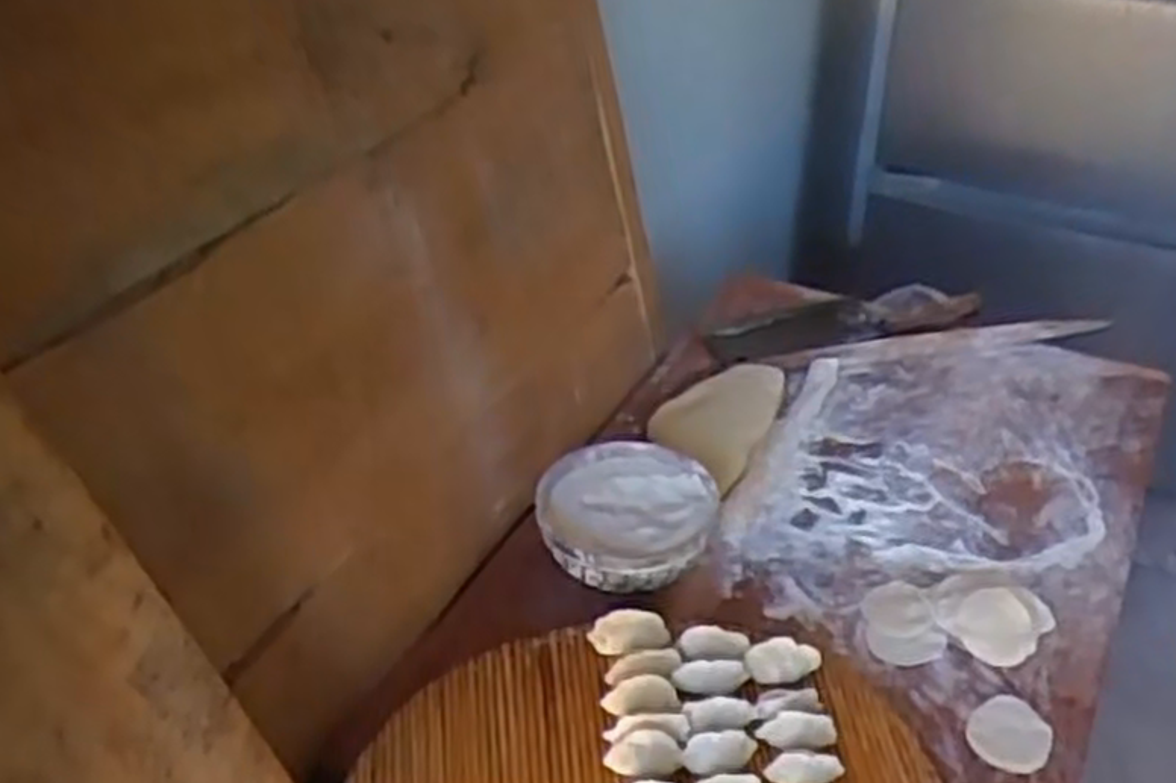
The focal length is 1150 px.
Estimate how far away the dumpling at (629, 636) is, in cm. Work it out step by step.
Opposite edges: (587, 639), (665, 623)
Actual span ≈ 6.0 cm
Span in the image = sqrt((665 - 587)^2 + (639 - 623)^2) = 80 px
Depth = focal length * actual span / span in the image = 1150 * 6.0 / 80 = 86.2 cm
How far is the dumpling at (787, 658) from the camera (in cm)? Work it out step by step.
Opposite edges: (746, 667), (821, 655)
Actual span ≈ 5.5 cm
Span in the image = sqrt((821 - 746)^2 + (667 - 655)^2) = 76 px
Depth = focal length * actual span / span in the image = 1150 * 5.5 / 76 = 83.2 cm
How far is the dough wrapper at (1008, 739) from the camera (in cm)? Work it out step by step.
Opposite edges: (965, 735), (1053, 735)
Actual span ≈ 6.4 cm
Span in the image = 1053 - 965 = 88 px
Depth = focal length * actual span / span in the image = 1150 * 6.4 / 88 = 83.6 cm
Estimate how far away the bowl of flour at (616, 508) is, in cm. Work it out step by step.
Opposite edges: (534, 515), (718, 515)
Actual span ≈ 15.1 cm
Span in the image = 718 - 534 = 184 px
Depth = focal length * actual span / span in the image = 1150 * 15.1 / 184 = 94.4 cm
